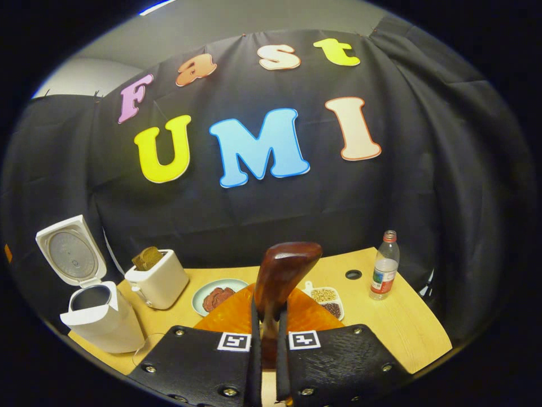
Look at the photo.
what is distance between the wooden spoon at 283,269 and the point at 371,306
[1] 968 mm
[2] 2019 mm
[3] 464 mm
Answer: 3
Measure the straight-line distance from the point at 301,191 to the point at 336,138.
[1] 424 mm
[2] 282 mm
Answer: 2
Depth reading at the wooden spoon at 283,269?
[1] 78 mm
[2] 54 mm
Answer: 1
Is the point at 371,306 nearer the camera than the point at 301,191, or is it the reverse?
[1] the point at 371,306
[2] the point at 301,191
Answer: 1
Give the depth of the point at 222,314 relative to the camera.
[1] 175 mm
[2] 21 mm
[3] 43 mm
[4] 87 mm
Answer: 4
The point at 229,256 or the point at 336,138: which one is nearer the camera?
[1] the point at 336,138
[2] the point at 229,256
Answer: 1
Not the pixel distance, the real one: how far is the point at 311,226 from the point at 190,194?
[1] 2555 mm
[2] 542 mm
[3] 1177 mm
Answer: 2
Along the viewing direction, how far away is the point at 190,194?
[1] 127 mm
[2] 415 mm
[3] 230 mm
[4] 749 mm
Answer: 4
